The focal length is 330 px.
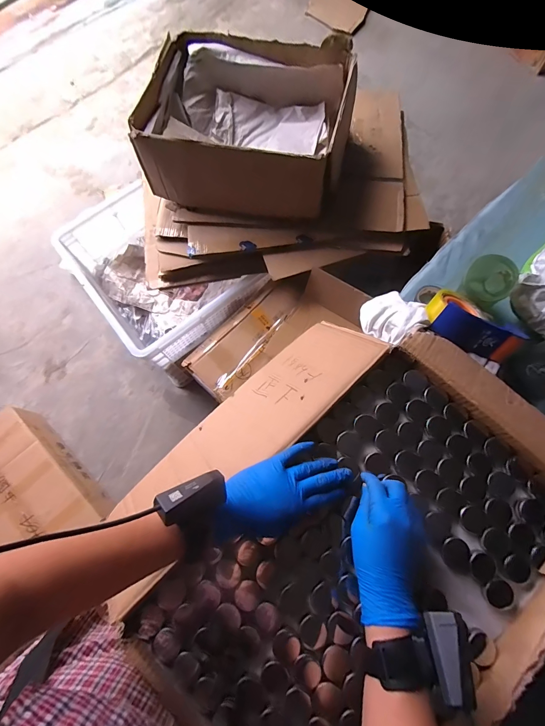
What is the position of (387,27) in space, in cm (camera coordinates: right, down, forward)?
(69.2, -202.8, 200.1)

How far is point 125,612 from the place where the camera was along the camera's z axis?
1.308 feet

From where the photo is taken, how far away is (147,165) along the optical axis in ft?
2.890

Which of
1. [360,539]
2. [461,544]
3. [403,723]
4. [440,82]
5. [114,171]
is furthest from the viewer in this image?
[440,82]

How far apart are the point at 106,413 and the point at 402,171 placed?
1.388 m

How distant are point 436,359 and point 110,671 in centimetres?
55.8

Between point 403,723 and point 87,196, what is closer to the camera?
point 403,723

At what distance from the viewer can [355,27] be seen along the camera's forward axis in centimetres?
198.7

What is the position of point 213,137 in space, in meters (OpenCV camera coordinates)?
(-0.173, -0.664, 0.974)

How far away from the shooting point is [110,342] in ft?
4.630

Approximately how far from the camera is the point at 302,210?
0.937 m

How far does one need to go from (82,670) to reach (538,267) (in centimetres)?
94.4

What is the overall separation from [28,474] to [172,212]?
1001mm

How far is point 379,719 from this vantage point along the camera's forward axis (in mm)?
301

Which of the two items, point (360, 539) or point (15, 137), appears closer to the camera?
point (360, 539)

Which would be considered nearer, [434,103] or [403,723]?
[403,723]

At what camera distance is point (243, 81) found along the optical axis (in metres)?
0.974

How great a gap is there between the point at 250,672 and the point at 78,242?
4.100 feet

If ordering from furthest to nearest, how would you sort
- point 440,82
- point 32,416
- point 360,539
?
point 440,82 → point 32,416 → point 360,539

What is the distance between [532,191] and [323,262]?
53.4 cm

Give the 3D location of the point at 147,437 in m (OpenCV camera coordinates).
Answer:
(-0.496, 0.295, 1.310)

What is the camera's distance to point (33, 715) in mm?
215

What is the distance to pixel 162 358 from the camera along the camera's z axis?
107.5 centimetres
